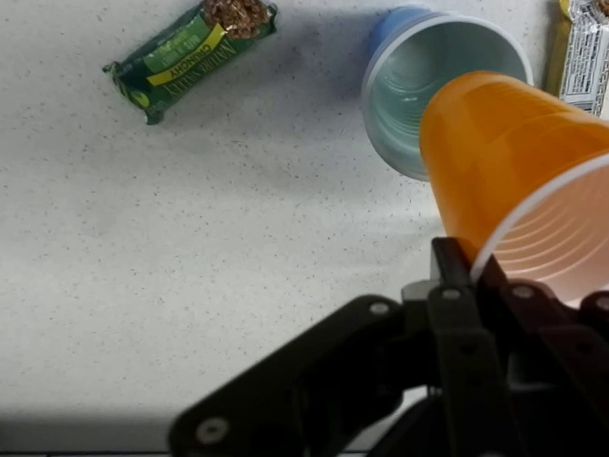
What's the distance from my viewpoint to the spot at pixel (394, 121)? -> 34 centimetres
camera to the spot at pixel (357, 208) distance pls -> 46 centimetres
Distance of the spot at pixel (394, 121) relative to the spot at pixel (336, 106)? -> 8 centimetres
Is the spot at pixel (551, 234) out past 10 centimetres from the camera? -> Yes
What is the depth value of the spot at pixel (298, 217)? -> 46 centimetres
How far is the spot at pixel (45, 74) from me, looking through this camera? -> 40 centimetres
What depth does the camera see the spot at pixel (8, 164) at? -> 44 centimetres
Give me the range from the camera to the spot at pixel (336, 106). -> 40 centimetres
